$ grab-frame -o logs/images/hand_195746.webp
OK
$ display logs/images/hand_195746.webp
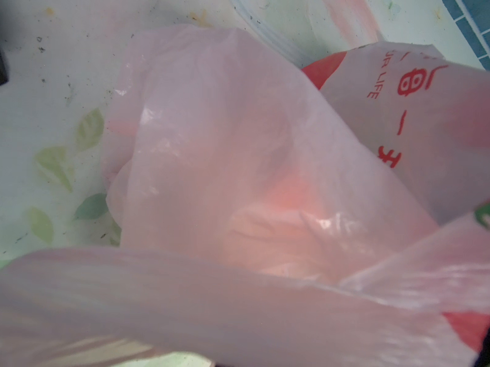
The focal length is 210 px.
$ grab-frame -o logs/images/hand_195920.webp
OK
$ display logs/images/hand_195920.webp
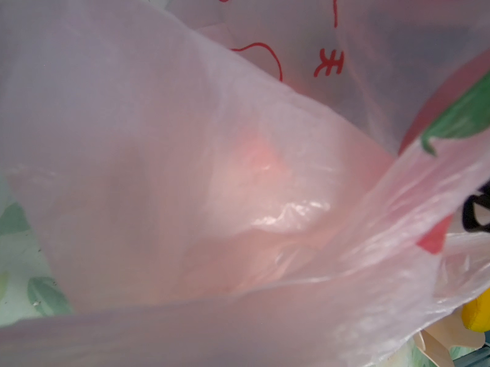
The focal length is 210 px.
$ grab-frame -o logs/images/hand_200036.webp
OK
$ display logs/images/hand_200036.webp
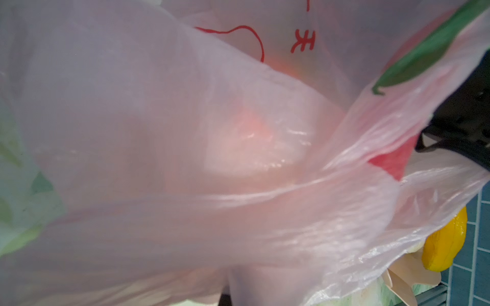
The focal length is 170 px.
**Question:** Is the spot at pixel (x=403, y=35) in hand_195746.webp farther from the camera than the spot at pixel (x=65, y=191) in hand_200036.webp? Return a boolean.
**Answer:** True

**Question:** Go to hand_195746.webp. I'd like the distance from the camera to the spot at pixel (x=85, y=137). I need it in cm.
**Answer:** Around 15.3 centimeters

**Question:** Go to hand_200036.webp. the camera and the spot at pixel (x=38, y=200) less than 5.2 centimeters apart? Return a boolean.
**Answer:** False

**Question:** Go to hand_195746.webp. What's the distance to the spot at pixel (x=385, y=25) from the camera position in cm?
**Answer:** Around 32.9 centimeters

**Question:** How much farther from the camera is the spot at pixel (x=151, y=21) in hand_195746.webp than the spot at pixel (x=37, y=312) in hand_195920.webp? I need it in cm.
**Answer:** 5.4 centimeters

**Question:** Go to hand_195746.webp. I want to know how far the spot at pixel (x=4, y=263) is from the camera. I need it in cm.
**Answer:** Around 12.8 centimeters

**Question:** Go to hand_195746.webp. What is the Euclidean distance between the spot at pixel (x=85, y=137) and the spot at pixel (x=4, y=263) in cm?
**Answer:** Around 9.3 centimeters

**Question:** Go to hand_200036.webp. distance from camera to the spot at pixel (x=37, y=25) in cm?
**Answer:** Around 11.0 centimeters

